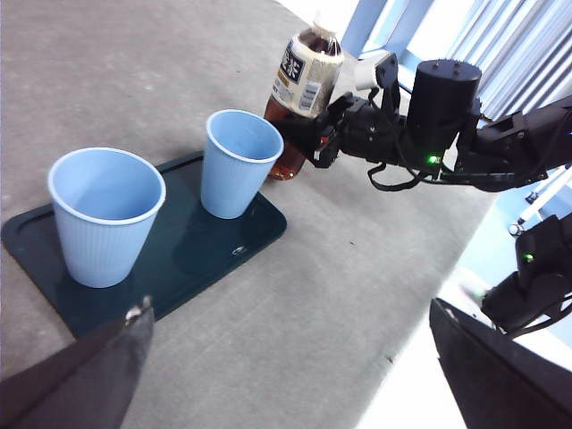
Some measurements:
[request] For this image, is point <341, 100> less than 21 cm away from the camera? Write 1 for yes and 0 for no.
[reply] 0
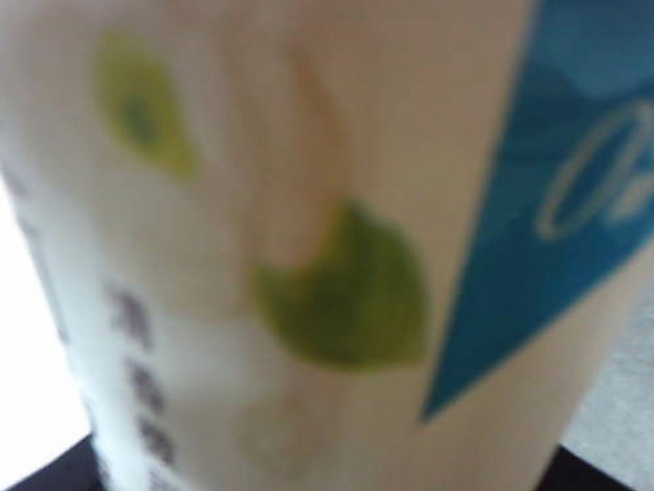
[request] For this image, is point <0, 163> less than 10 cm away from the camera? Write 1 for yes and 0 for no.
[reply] 1
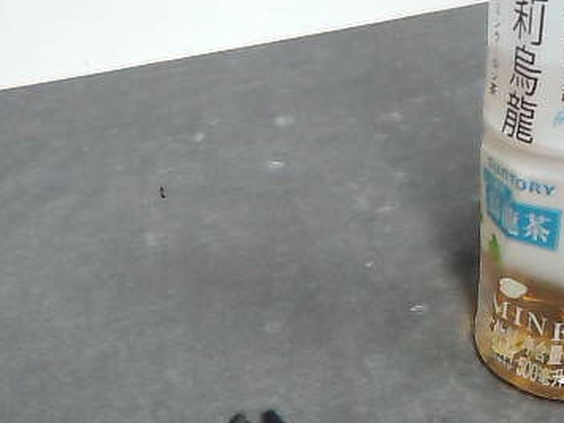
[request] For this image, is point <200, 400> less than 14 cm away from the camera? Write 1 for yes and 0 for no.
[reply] 0
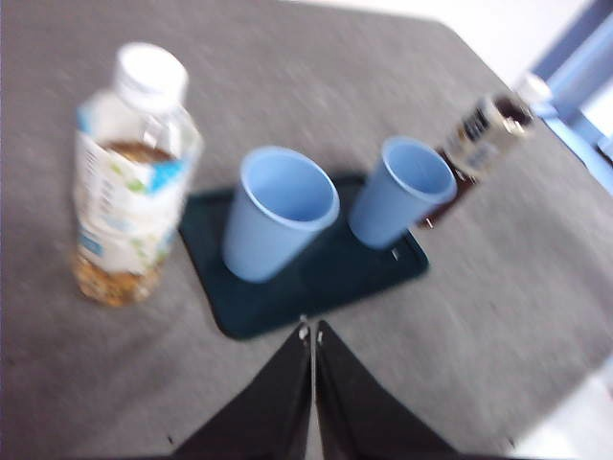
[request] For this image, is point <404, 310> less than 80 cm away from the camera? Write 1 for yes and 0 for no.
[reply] 1
